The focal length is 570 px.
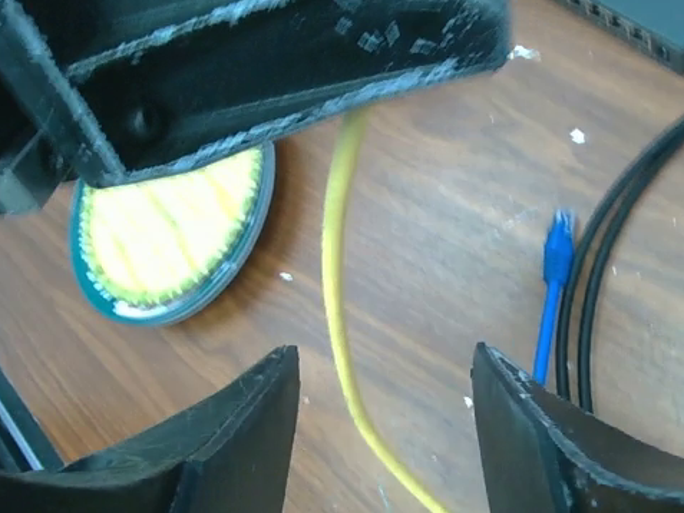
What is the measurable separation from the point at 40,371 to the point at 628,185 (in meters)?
0.482

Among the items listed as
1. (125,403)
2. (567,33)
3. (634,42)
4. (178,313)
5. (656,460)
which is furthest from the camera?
(125,403)

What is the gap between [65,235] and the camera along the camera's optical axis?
20.96 inches

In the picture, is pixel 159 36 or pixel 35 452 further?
pixel 35 452

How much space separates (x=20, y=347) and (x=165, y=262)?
0.211 meters

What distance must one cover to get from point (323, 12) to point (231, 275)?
0.292 meters

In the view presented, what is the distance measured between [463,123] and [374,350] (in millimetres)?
150

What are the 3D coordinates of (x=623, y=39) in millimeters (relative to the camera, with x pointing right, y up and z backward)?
(157, 121, -307)

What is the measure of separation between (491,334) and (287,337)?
138mm

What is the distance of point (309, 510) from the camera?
13.11 inches

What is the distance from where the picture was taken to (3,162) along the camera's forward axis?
10.2 cm

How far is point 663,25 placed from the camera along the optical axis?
0.908 feet

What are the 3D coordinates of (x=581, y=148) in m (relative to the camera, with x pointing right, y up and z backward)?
(0.133, 0.060, -0.307)

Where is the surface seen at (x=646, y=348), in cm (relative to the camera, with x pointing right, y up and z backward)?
(14.9, -4.5, -26.3)

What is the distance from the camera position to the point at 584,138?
0.307 m

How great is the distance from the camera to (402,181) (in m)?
0.361

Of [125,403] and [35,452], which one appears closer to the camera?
[125,403]

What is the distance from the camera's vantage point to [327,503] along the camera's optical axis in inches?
12.91

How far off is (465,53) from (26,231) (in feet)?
1.853

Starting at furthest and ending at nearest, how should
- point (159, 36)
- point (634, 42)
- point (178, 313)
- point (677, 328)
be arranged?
point (178, 313) → point (634, 42) → point (677, 328) → point (159, 36)

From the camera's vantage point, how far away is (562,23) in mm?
333

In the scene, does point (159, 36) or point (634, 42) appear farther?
point (634, 42)

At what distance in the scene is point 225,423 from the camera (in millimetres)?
91
